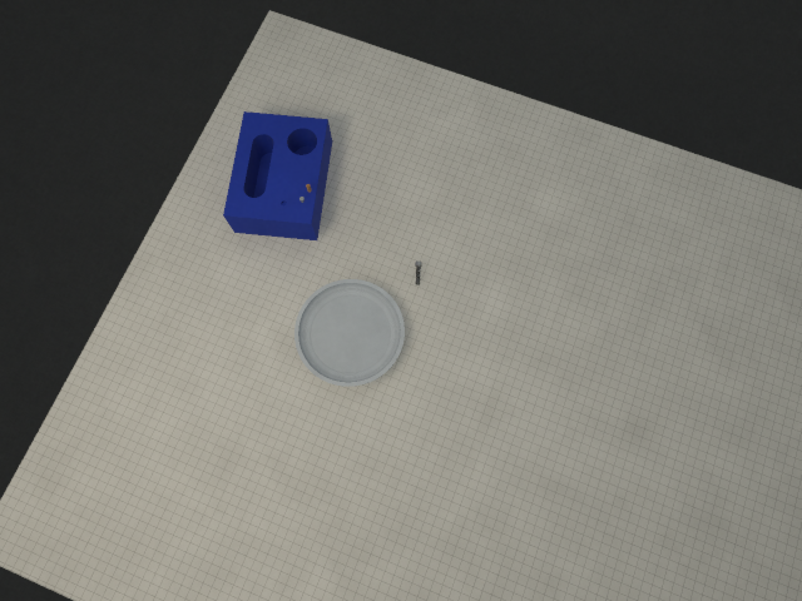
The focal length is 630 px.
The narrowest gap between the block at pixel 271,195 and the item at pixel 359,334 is 6.6 cm.
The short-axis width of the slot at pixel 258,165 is 2.7 cm.
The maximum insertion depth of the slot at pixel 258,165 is 4.7 cm.
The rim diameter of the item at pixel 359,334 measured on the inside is 12.6 cm.
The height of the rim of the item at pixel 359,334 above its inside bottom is 1.2 cm.
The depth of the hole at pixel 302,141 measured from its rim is 4.4 cm.
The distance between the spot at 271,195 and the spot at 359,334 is 20.4 cm.
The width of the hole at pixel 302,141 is 3.8 cm.
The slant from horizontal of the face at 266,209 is 0°.
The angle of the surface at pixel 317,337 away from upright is 89°.
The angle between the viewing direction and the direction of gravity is 16°.
